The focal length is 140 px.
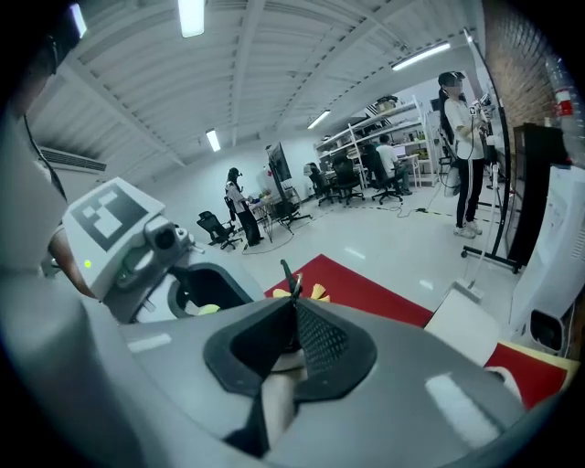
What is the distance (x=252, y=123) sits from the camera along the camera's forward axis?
330.7cm

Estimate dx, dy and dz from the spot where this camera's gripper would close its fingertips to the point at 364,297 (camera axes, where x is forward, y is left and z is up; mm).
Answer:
(92, -118, -57)

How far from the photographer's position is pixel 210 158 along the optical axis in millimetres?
3615

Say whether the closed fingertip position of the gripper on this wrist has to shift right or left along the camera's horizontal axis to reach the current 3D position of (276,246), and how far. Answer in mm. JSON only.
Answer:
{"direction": "left", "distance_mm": 351}

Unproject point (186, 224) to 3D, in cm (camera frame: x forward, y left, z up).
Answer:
(359.3, 340.1, 18.3)

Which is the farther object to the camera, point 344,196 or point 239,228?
point 239,228

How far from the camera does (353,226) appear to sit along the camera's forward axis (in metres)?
2.13

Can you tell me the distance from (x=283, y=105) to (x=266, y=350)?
4.39 meters

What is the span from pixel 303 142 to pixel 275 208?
2990 millimetres

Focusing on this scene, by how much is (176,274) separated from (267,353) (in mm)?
101

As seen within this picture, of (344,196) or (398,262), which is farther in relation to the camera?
(344,196)

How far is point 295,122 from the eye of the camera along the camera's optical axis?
4.05 m

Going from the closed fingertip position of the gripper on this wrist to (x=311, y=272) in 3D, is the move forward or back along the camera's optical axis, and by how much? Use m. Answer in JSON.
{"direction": "forward", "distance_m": 0.206}

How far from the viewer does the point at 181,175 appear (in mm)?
3335

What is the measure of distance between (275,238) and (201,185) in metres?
3.02

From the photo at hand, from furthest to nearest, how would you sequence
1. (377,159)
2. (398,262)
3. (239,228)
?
(239,228), (377,159), (398,262)

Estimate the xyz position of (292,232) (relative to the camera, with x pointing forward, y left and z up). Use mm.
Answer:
(2813, 85, -47)

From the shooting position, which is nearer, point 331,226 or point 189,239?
point 189,239

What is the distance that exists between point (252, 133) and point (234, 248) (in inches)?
147.22

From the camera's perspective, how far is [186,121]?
185.5 cm

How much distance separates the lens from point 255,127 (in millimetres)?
3592

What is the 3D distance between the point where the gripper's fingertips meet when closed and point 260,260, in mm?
2213

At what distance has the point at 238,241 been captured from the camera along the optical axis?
3573 mm

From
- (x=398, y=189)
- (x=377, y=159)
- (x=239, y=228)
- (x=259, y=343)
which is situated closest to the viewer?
(x=259, y=343)

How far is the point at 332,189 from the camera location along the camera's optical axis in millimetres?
3856

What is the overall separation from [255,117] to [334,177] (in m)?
2.71

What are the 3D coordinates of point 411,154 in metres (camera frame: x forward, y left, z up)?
(2.260, -2.526, 1.651)
